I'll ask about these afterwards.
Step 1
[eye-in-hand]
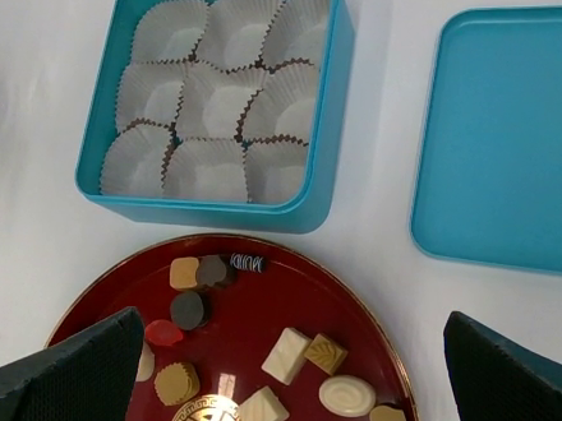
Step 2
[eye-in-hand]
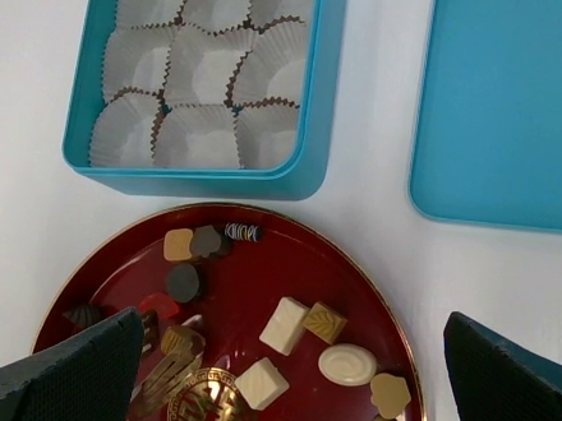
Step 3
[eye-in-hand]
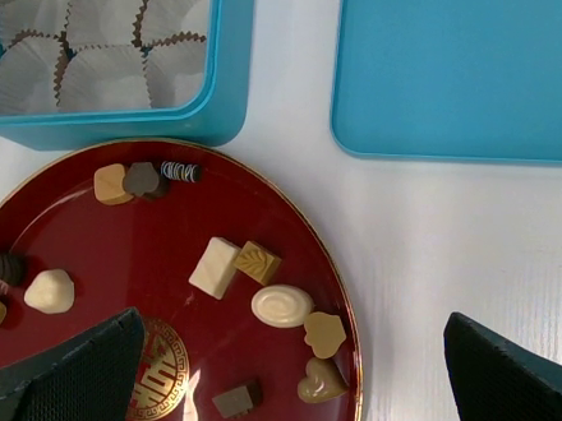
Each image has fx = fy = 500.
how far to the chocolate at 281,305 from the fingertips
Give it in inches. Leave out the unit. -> 6.0
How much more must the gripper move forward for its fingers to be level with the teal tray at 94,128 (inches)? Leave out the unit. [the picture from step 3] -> 7.3
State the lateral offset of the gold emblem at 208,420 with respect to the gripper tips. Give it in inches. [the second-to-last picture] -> 2.4 to the left
